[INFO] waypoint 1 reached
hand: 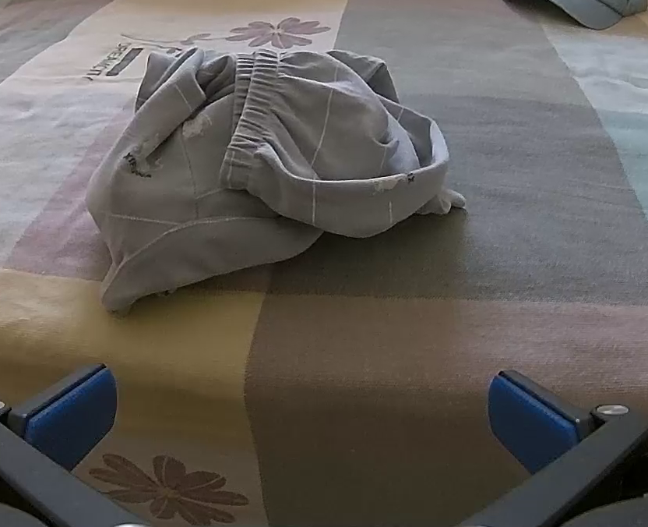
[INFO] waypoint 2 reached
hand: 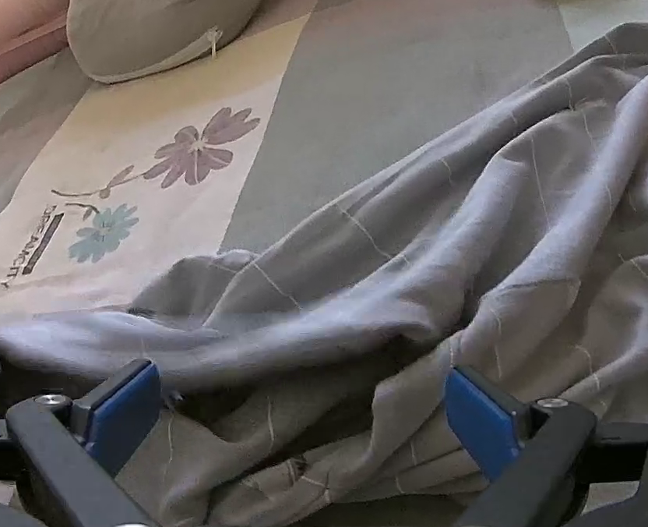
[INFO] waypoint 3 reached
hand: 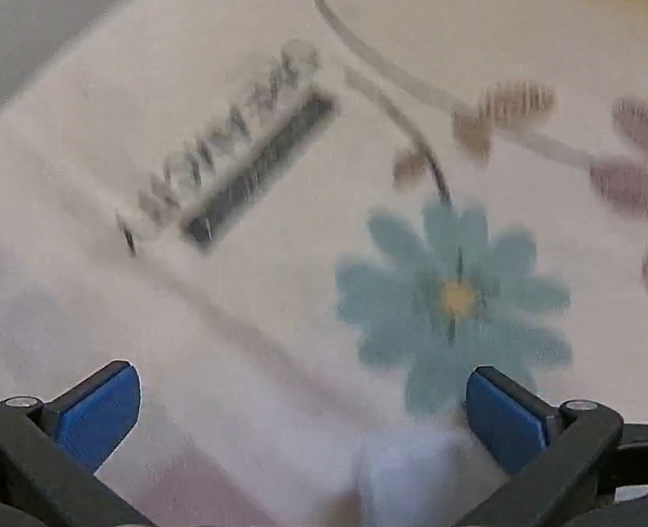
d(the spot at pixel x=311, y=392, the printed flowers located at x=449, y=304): 48 mm
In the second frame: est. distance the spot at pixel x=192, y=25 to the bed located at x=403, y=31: 261 mm
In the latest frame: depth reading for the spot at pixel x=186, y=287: 183 mm
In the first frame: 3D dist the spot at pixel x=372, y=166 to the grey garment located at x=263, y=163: 56 mm
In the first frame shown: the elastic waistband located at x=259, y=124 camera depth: 296 mm
